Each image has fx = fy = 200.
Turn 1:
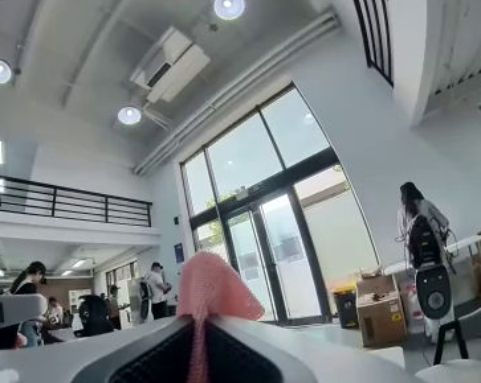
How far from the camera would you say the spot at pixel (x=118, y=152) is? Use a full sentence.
The spot at pixel (x=118, y=152) has a depth from the camera of 5.04 meters.
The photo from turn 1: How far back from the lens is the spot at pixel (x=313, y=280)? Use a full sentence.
The range from the camera to the spot at pixel (x=313, y=280) is 2.97 meters.
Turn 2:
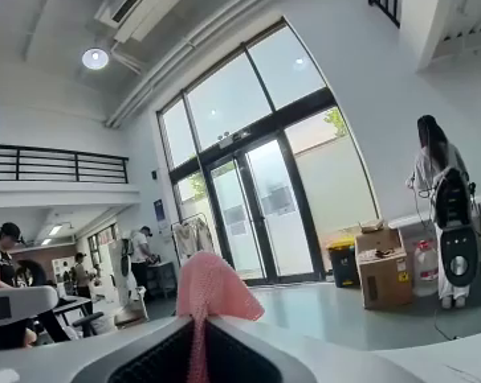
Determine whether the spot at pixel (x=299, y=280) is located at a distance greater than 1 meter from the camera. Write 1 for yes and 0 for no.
1
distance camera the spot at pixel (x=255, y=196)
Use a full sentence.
The camera's distance to the spot at pixel (x=255, y=196) comes out to 3.31 meters.
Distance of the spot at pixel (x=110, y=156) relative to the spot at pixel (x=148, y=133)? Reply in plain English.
Straight-line distance, the spot at pixel (x=148, y=133) to the spot at pixel (x=110, y=156): 1.12 meters.
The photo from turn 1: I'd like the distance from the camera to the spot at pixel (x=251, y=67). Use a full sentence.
The spot at pixel (x=251, y=67) is at a depth of 3.66 meters.
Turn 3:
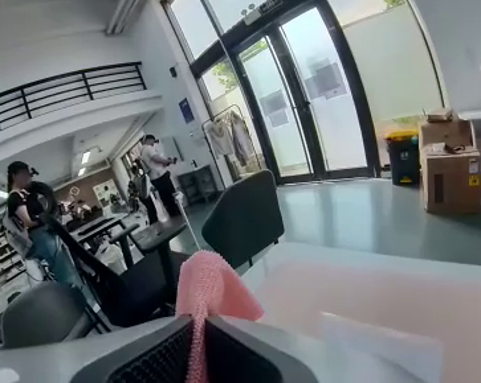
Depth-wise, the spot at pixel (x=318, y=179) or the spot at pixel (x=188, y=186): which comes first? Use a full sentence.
In the comparison between the spot at pixel (x=318, y=179) and the spot at pixel (x=188, y=186), the closer to the camera is the spot at pixel (x=318, y=179).
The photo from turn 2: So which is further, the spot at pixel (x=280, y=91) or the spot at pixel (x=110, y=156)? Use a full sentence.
Between the spot at pixel (x=280, y=91) and the spot at pixel (x=110, y=156), the greater distance from the camera belongs to the spot at pixel (x=110, y=156).
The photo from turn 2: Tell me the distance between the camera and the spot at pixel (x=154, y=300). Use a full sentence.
In camera coordinates, the spot at pixel (x=154, y=300) has a depth of 3.38 meters.
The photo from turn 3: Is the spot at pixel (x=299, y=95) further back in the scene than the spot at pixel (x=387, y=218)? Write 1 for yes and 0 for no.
1
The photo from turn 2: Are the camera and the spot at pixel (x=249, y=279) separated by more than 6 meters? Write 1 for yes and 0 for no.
0
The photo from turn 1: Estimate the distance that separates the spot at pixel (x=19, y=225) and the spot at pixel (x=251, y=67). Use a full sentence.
Between the spot at pixel (x=19, y=225) and the spot at pixel (x=251, y=67), the distance is 5.21 meters.
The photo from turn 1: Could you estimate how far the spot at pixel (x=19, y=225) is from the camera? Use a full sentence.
The distance between the lens and the spot at pixel (x=19, y=225) is 2.22 meters.
